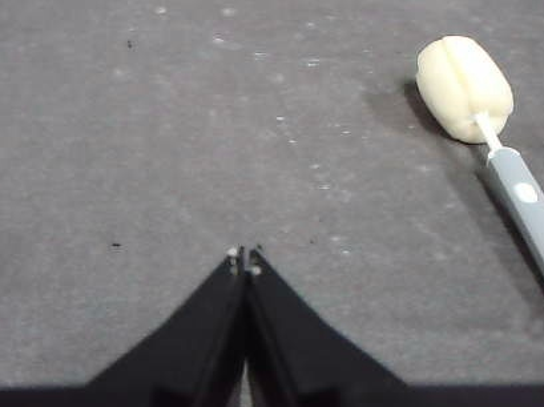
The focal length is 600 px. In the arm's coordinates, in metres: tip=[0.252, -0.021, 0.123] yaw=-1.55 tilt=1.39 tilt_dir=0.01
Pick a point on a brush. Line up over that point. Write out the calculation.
Brush: pixel (534, 209)
Going straight down, the gripper lands: below the image
Offset right in the image ≈ 0.165 m
Offset up in the image ≈ 0.166 m
Image right, in the arm's axes = (cos(yaw), sin(yaw)) = (cos(-1.55), sin(-1.55)) = (0.021, -1.000)
Image up, in the arm's axes = (-sin(yaw), cos(yaw)) = (1.000, 0.021)
Move = offset right · image right + offset up · image up = 0.165 · (0.021, -1.000) + 0.166 · (1.000, 0.021) = (0.169, -0.162) m
New position = tip + move = (0.252, -0.021) + (0.169, -0.162) = (0.421, -0.183) m
Length of the move = √(0.169² + (-0.162)²) = 0.234 m
Lined up before moving (within 0.02 m)? 0.234 ≥ 0.02, so no
